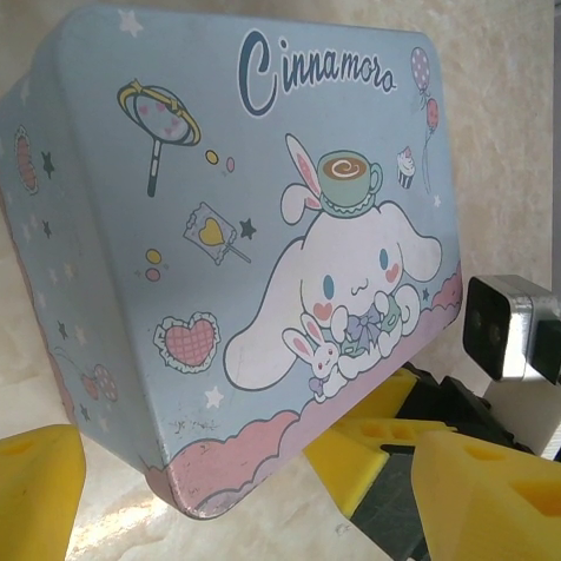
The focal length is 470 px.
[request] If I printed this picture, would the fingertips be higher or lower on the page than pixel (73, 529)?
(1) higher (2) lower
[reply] (1)
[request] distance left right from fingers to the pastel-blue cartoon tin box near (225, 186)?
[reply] left by 0.6 centimetres
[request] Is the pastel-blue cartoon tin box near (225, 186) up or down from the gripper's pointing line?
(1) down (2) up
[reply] (2)
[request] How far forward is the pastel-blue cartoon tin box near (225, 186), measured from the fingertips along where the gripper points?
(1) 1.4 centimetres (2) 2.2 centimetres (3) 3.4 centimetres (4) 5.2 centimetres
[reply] (4)
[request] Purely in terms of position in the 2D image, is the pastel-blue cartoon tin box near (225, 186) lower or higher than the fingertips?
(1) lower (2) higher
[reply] (2)
